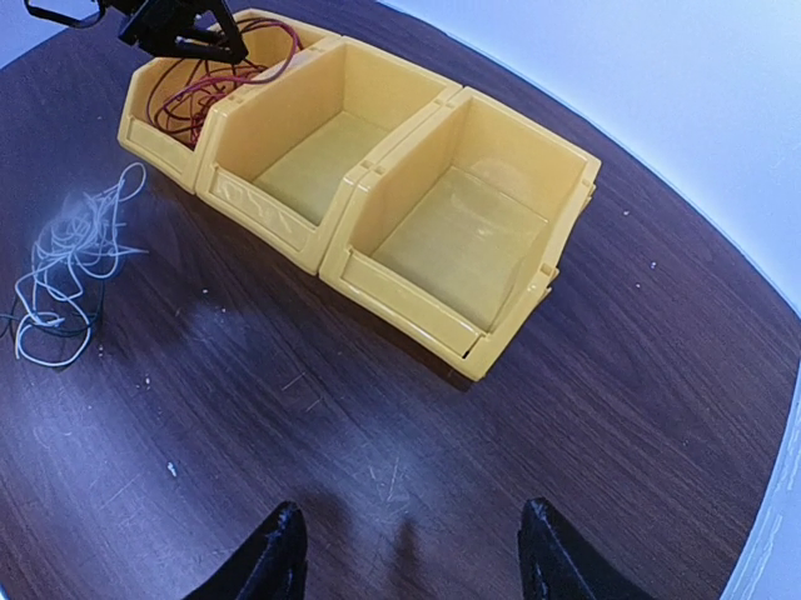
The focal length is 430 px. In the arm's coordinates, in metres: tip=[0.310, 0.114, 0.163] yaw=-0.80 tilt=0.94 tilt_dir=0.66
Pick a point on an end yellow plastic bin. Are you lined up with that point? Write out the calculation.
End yellow plastic bin: at (448, 243)
Going straight down, the gripper lands at: (375, 521)
Error right in the picture ≈ 0.052 m
Error up in the picture ≈ 0.195 m
Picture right, in the arm's axes = (cos(yaw), sin(yaw)) = (cos(-0.80), sin(-0.80)) = (0.697, -0.717)
Picture up, in the arm's axes = (-sin(yaw), cos(yaw)) = (0.717, 0.697)
Move = error right × picture right + error up × picture up = 0.052 × (0.697, -0.717) + 0.195 × (0.717, 0.697) = (0.176, 0.099) m
New position = tip + move = (0.310, 0.114) + (0.176, 0.099) = (0.486, 0.213) m
Length of the move = √(0.176² + 0.099²) = 0.202 m
Lined up (within 0.02 m)? 0.202 ≥ 0.02, so no
